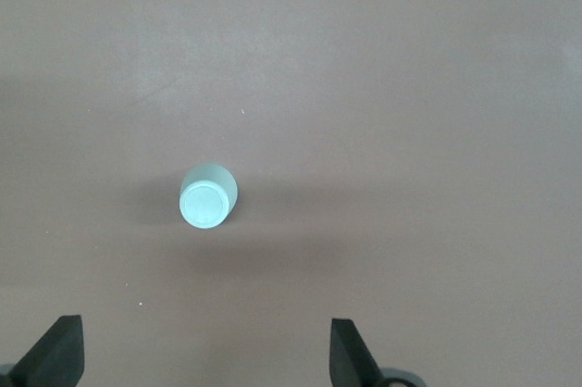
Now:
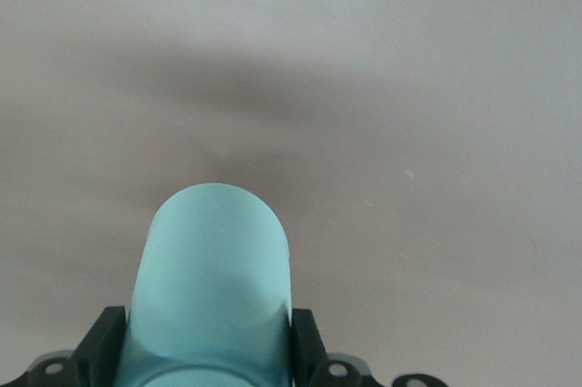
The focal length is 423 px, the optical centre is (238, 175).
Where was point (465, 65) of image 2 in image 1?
[249, 38]
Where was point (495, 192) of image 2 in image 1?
[298, 113]
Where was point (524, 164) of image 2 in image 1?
[309, 91]
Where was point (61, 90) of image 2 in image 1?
[12, 104]
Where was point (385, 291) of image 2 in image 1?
[251, 200]
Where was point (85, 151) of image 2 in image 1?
[32, 141]
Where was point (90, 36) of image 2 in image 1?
[25, 68]
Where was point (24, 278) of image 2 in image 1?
[5, 242]
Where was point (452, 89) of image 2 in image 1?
[246, 54]
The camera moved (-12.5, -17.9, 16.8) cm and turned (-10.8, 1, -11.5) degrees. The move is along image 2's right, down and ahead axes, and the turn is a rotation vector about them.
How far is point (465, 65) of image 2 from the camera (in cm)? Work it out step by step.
In image 1: (249, 38)
Lens distortion: small
Without the rotation = (249, 38) rotated by (10.8, -1, 11.5) degrees = (280, -51)
Disparity in x = 280 − 465 = -185 px
Pixels from centre = 280 − 238 = 42 px
Depth = (focal length × move right − pixels from centre × move ahead) ÷ disparity = (423 × (-12.5) − 42 × 16.8) ÷ (-185) = (-5287.5 − 705.6) ÷ (-185) = -5993.1 ÷ (-185) = 32.4 cm
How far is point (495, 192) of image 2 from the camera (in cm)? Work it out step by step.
In image 1: (298, 113)
Lens distortion: small
Without the rotation = (298, 113) rotated by (10.8, -1, 11.5) degrees = (313, 42)
Disparity in x = 313 − 495 = -182 px
Pixels from centre = 313 − 238 = 75 px
Depth = (focal length × move right − pixels from centre × move ahead) ÷ disparity = (423 × (-12.5) − 75 × 16.8) ÷ (-182) = (-5287.5 − 1260) ÷ (-182) = -6547.5 ÷ (-182) = 36.0 cm
